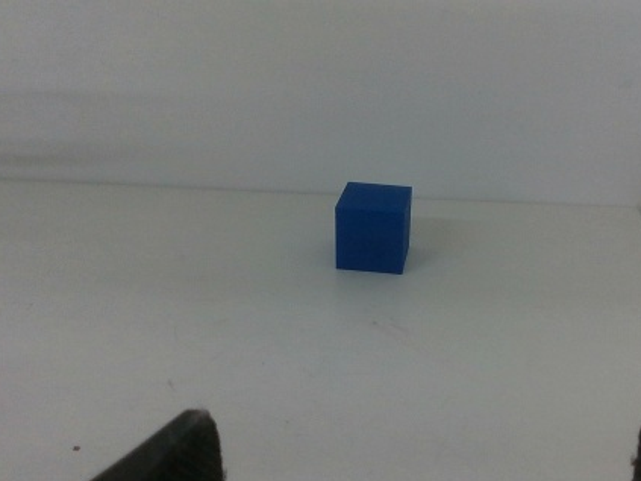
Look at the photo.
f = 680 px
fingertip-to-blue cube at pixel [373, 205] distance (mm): 378
